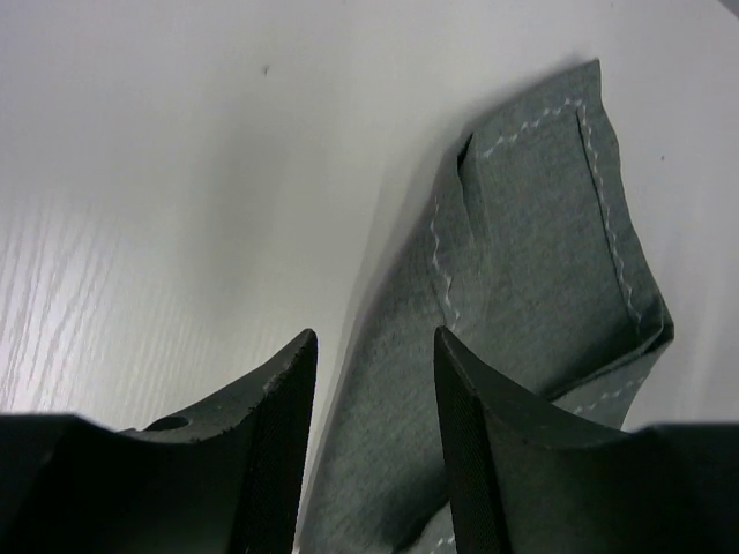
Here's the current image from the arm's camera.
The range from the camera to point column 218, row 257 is 219 mm.
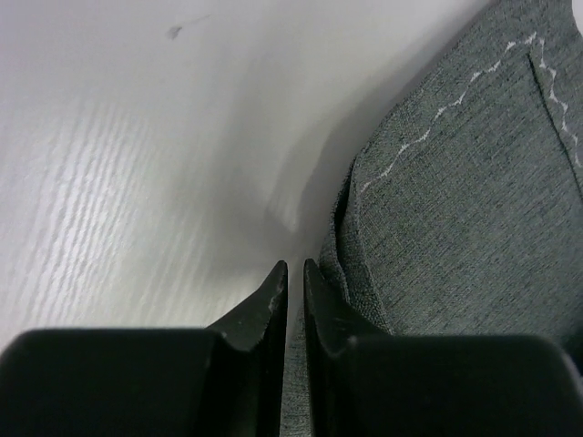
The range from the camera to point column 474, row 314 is 189 mm.
